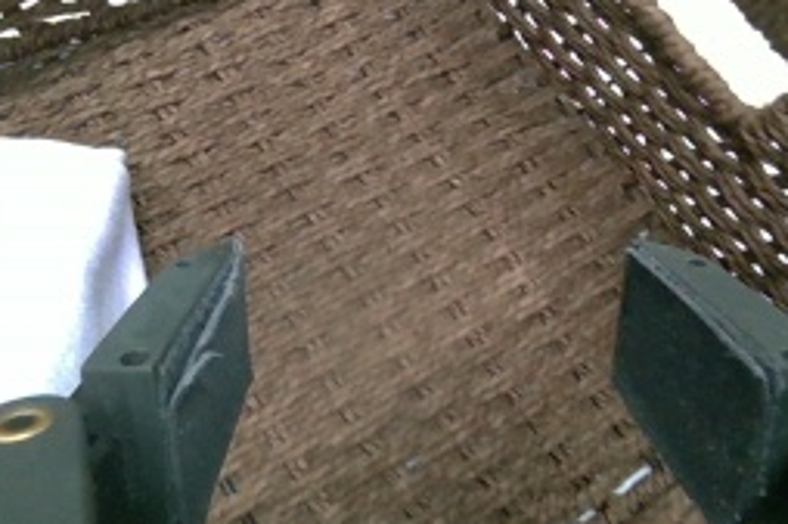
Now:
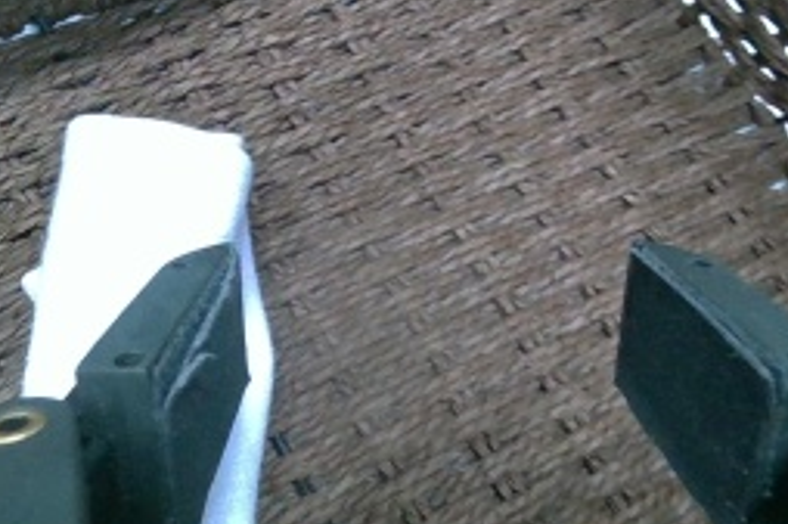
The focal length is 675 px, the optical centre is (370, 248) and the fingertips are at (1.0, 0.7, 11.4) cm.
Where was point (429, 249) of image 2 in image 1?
[286, 231]
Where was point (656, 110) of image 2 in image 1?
[476, 109]
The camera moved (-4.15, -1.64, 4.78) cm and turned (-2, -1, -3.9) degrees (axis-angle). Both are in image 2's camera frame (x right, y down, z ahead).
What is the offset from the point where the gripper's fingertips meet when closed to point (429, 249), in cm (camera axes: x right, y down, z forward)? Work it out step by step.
In image 1: (286, 231)
Lens distortion: small
Without the rotation = (286, 231) rotated by (2, 1, 3.9) degrees = (300, 202)
Shift in x = 300 - 429 = -129 px
Pixels from centre = 300 - 370 = -70 px
Depth = (focal length × move right - pixels from centre × move ahead) / shift = (675 × (-4.15) - (-70) × 4.78) / (-129) = (-2801.25 - (-334.6)) / (-129) = -2466.65 / (-129) = 19.1 cm
Right of the camera = (x - centre x) × depth / focal length = (429 - 370) × 19.1 / 675 = 1.7 cm
Down from the camera = (y - centre y) × depth / focal length = (249 - 248) × 19.1 / 675 = 0.0 cm
From the fingertips = (right, down, depth) - fingertips = (1.7, 0.0, 19.1) - (1.0, 0.7, 11.4) = (0.7, -0.7, 7.7) cm
Between the fingers? no
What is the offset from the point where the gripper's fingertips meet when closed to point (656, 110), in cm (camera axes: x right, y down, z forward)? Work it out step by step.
In image 1: (476, 109)
Lens distortion: small
Without the rotation = (476, 109) rotated by (2, 1, 3.9) degrees = (499, 92)
Shift in x = 499 - 656 = -157 px
Pixels from centre = 499 - 370 = 129 px
Depth = (focal length × move right - pixels from centre × move ahead) / shift = (675 × (-4.15) - 129 × 4.78) / (-157) = (-2801.25 - 616.62) / (-157) = -3417.87 / (-157) = 21.8 cm
Right of the camera = (x - centre x) × depth / focal length = (656 - 370) × 21.8 / 675 = 9.2 cm
Down from the camera = (y - centre y) × depth / focal length = (110 - 248) × 21.8 / 675 = -4.5 cm
From the fingertips = (right, down, depth) - fingertips = (9.2, -4.5, 21.8) - (1.0, 0.7, 11.4) = (8.2, -5.2, 10.4) cm
Between the fingers? no
